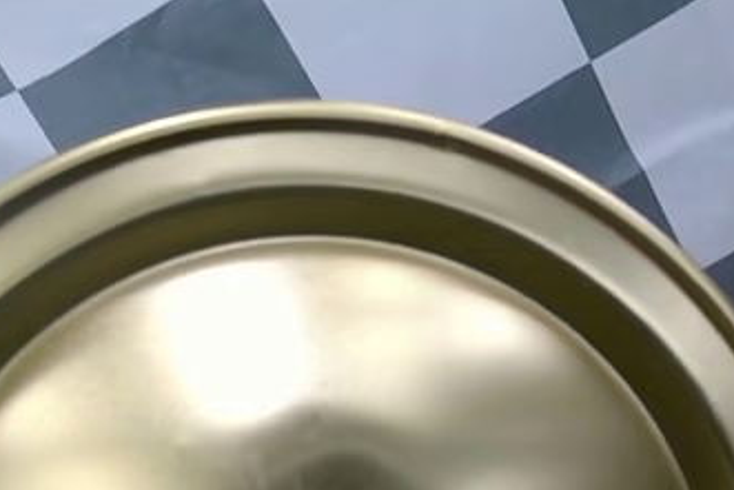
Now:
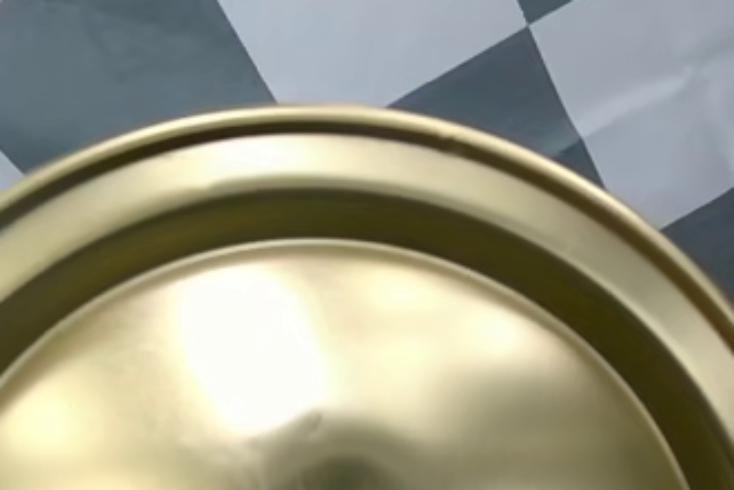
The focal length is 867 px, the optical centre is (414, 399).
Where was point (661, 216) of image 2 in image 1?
[721, 245]
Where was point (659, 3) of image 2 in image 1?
[720, 36]
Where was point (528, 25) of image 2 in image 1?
[590, 61]
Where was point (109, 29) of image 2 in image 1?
[188, 75]
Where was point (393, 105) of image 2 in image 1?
hidden
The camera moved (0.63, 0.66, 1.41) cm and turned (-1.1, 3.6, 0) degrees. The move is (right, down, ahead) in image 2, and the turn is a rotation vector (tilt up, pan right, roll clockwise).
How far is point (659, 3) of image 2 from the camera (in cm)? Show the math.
In image 1: (720, 36)
Lens distortion: small
Corrected for the turn = (720, 36) rotated by (1.1, -3.6, 0) degrees = (662, 24)
Disparity in y = 24 - 3 = 21 px
Pixels from centre = 24 - 399 = -375 px
Depth = (focal length * move down - pixels from centre * move ahead) / disparity = (867 * 0.66 - (-375) * 1.41) / 21 = (572.22 - (-528.75)) / 21 = 1100.97 / 21 = 52.4 cm
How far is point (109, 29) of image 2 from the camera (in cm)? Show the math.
In image 1: (188, 75)
Lens distortion: small
Corrected for the turn = (188, 75) rotated by (1.1, -3.6, 0) degrees = (127, 50)
Disparity in y = 50 - 29 = 21 px
Pixels from centre = 50 - 399 = -349 px
Depth = (focal length * move down - pixels from centre * move ahead) / disparity = (867 * 0.66 - (-349) * 1.41) / 21 = (572.22 - (-492.09)) / 21 = 1064.31 / 21 = 50.7 cm
